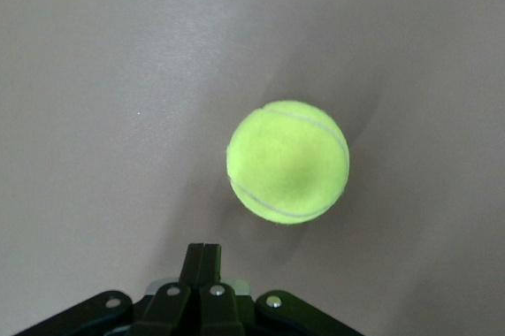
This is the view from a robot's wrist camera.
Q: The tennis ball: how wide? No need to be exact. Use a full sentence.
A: The real width of the tennis ball is roughly 6 centimeters.
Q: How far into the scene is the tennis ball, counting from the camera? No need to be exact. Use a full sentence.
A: Looking through the camera, the tennis ball is about 16 centimeters away.
